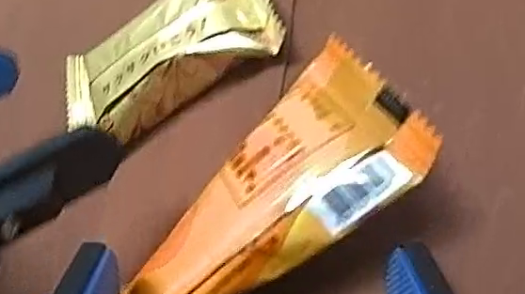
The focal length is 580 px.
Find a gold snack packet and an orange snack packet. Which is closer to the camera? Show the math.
Gold snack packet: at (174, 57), depth ≈ 18.4 cm
Orange snack packet: at (278, 208), depth ≈ 12.5 cm
Compare the depths: 12.5 < 18.4
Closer to the camera: orange snack packet
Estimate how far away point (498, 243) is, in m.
0.131
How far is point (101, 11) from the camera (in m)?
0.268
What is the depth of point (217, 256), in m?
0.128
